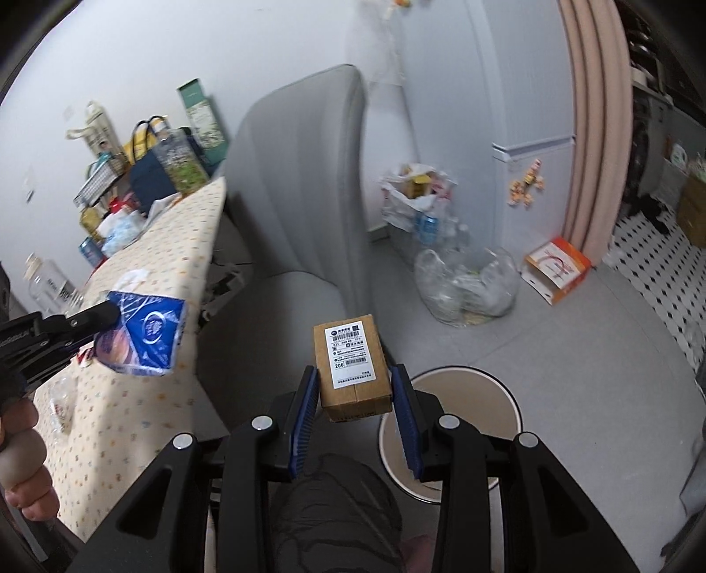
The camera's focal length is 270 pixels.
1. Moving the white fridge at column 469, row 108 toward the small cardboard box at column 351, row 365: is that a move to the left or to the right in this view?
Left
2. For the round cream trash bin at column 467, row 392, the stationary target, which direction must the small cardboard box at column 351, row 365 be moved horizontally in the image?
Right
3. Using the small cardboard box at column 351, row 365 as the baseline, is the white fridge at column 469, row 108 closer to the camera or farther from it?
Farther
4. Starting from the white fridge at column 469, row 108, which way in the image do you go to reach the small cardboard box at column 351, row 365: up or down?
Down
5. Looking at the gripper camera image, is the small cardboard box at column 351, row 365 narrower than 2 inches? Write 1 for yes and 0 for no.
1
